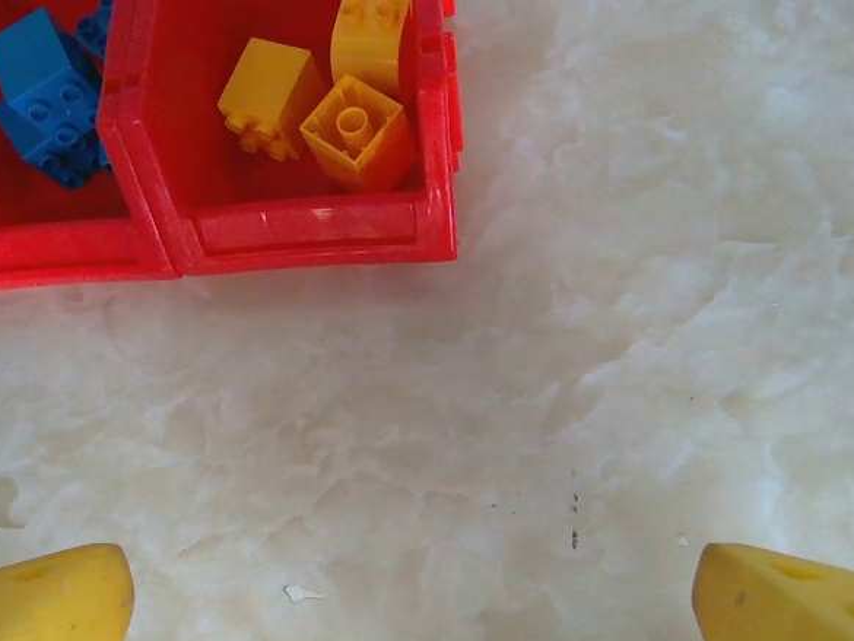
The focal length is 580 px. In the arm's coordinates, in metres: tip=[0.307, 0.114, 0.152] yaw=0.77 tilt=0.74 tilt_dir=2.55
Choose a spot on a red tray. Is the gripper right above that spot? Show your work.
Red tray: at (310, 232)
Spot straight below the gripper: (480, 537)
Gap right in the picture ≈ -0.060 m
Gap up in the picture ≈ 0.119 m
Picture right, in the arm's axes = (cos(yaw), sin(yaw)) = (cos(0.77), sin(0.77)) = (0.718, 0.696)
Picture up, in the arm's axes = (-sin(yaw), cos(yaw)) = (-0.696, 0.718)
Move = gap right * picture right + gap up * picture up = -0.060 * (0.718, 0.696) + 0.119 * (-0.696, 0.718) = (-0.126, 0.044) m
Target = tip + move = (0.307, 0.114) + (-0.126, 0.044) = (0.181, 0.158) m
Distance to move = sqrt((-0.126)^2 + 0.044^2) = 0.133 m
Lined up (within 0.02 m)? 0.133 >= 0.02, so no
